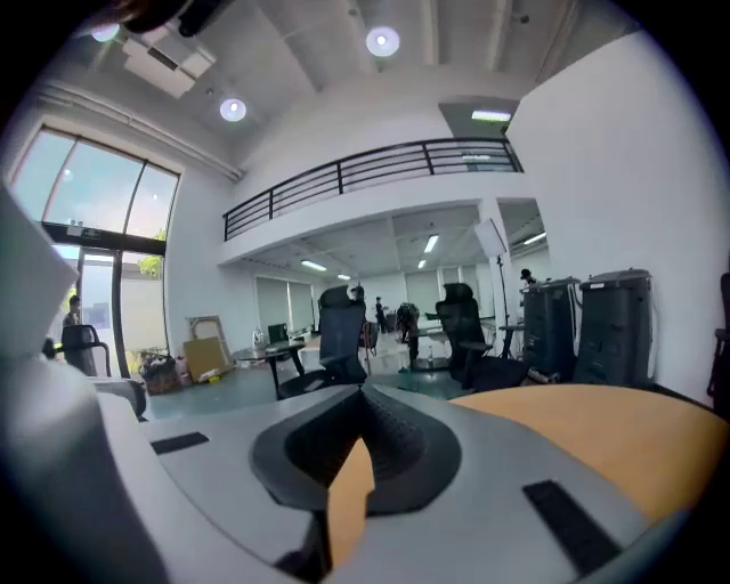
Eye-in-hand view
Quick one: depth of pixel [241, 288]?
12.5 feet
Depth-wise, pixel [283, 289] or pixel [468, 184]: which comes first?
pixel [468, 184]
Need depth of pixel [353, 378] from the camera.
4.0 feet
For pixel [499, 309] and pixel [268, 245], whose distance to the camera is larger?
pixel [268, 245]
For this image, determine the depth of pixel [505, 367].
3.6 feet
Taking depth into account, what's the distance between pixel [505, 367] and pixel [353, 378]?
4.1 feet
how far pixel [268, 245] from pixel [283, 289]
8.4 feet
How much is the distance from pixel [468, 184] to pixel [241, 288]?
17.0 feet
